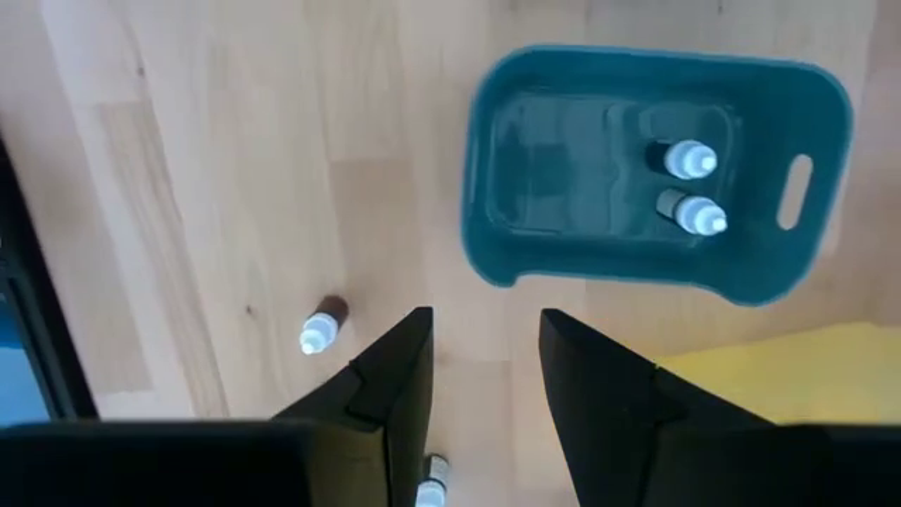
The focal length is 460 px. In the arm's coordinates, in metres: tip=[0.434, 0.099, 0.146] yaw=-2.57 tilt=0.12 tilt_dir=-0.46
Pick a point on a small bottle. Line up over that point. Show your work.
Small bottle: at (323, 334)
Going straight down, the gripper lands at: (485, 222)
Offset right in the picture ≈ -0.086 m
Offset up in the picture ≈ -0.060 m
Picture right, in the arm's axes = (cos(yaw), sin(yaw)) = (cos(-2.57), sin(-2.57)) = (-0.841, -0.541)
Picture up, in the arm's axes = (-sin(yaw), cos(yaw)) = (0.541, -0.841)
Move = offset right · picture right + offset up · picture up = -0.086 · (-0.841, -0.541) + (-0.060) · (0.541, -0.841) = (0.040, 0.097) m
New position = tip + move = (0.434, 0.099) + (0.040, 0.097) = (0.474, 0.196) m
Distance to move = √(0.040² + 0.097²) = 0.105 m
Already lined up (within 0.02 m)? 0.105 ≥ 0.02, so no
